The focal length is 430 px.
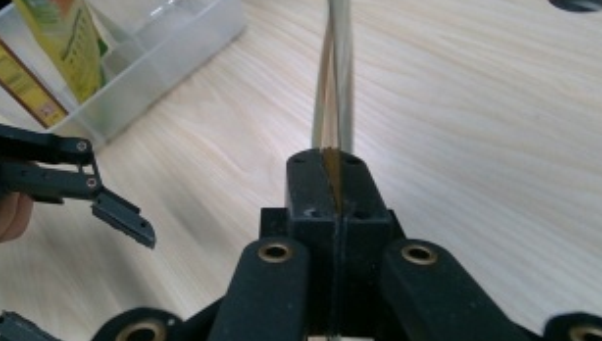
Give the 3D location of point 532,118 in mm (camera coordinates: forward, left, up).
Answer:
(289, -154, 35)

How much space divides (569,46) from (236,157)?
261 millimetres

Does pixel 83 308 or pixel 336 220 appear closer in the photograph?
pixel 336 220

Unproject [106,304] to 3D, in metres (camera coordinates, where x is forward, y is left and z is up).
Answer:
(0.289, 0.133, -0.092)

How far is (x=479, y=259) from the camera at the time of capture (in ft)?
0.811

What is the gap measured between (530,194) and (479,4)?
0.607 feet

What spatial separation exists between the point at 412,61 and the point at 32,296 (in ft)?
1.123

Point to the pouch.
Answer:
(336,63)

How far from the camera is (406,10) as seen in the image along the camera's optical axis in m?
0.379

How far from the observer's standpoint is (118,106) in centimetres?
35.9

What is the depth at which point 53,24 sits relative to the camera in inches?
11.94

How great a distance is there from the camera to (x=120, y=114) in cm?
36.7

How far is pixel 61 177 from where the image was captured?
221 millimetres

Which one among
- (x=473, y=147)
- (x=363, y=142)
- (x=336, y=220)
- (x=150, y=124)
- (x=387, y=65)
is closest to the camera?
(x=336, y=220)

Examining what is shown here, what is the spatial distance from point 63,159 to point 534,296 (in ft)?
0.856

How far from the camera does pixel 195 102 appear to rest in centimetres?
38.0

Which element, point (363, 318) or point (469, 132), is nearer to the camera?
point (363, 318)

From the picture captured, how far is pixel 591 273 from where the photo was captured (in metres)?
0.231
